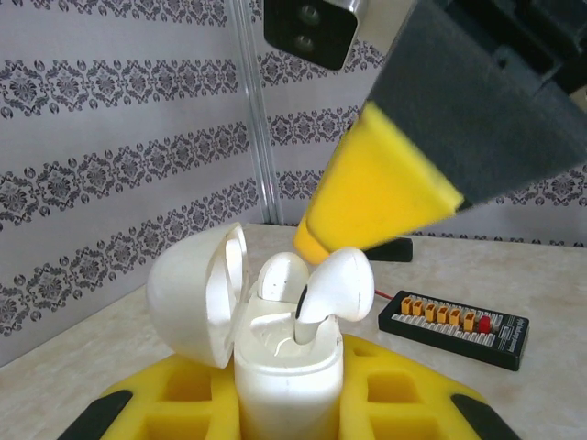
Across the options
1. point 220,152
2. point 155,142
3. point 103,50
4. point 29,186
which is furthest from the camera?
point 220,152

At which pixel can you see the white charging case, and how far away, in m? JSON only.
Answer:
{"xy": [283, 366], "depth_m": 0.059}

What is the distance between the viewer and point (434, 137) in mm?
84

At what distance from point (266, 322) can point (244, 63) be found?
2.729ft

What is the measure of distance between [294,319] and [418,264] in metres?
0.528

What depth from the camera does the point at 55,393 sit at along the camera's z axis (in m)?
0.402

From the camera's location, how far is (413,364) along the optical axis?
7.2 cm

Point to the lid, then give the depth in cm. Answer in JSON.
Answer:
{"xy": [198, 293], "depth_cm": 6.3}

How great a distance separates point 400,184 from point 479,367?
342 mm

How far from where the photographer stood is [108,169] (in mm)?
578

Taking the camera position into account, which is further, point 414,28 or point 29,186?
point 29,186

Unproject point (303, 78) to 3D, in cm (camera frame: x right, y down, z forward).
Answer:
(3.4, -30.9, 76.8)

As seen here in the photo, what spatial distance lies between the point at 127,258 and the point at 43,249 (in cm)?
13.2

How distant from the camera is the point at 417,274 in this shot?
0.533 meters

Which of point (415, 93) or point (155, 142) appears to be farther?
point (155, 142)

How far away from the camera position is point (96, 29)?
0.551 metres

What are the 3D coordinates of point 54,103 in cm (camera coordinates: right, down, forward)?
(-33.1, -17.0, 50.7)

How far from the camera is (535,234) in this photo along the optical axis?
0.636 m

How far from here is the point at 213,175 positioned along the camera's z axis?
77.2 centimetres
